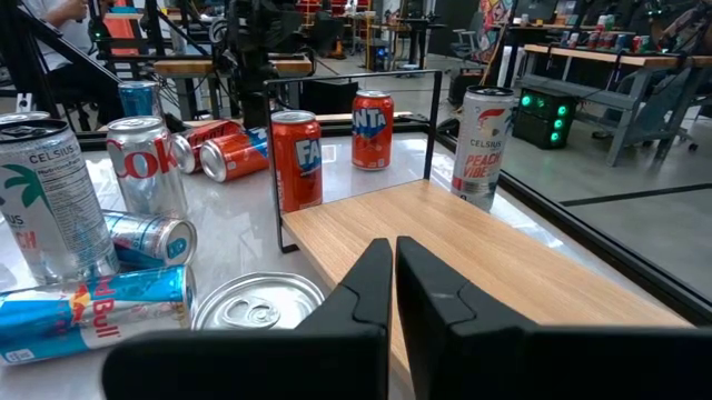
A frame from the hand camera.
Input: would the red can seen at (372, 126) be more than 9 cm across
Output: nope
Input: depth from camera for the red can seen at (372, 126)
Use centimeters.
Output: approx. 57.0 cm
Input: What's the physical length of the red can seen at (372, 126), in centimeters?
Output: approx. 12.5 cm
